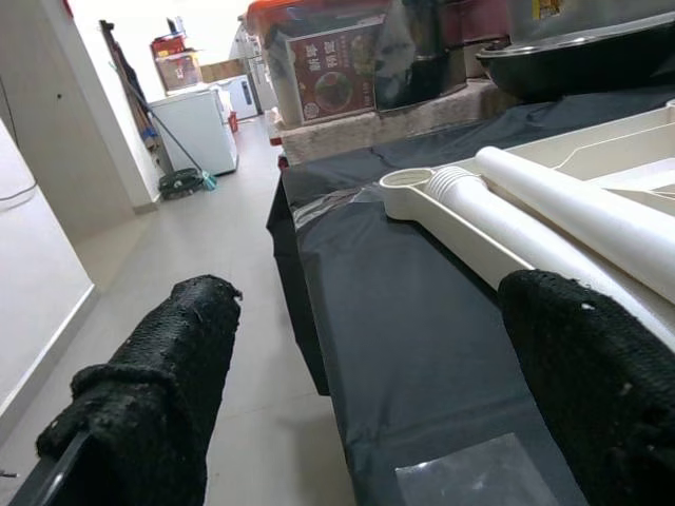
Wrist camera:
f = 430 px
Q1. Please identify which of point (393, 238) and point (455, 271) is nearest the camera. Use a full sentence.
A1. Measured from the camera, the closer of point (393, 238) and point (455, 271) is point (455, 271).

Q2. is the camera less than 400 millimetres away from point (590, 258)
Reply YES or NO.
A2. YES

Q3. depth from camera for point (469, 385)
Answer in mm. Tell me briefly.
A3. In camera coordinates, point (469, 385) has a depth of 221 millimetres.

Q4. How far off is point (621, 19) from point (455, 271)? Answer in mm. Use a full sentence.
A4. Taking depth into account, point (455, 271) and point (621, 19) are 611 millimetres apart.

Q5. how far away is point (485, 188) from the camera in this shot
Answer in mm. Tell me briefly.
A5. The depth of point (485, 188) is 351 millimetres.

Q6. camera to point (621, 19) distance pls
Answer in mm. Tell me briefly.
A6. The image puts point (621, 19) at a depth of 667 millimetres.

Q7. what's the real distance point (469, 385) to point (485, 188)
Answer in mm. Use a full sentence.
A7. The vector from point (469, 385) to point (485, 188) has a length of 184 millimetres.

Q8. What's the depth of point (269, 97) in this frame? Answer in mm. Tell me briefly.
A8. The depth of point (269, 97) is 1050 millimetres.

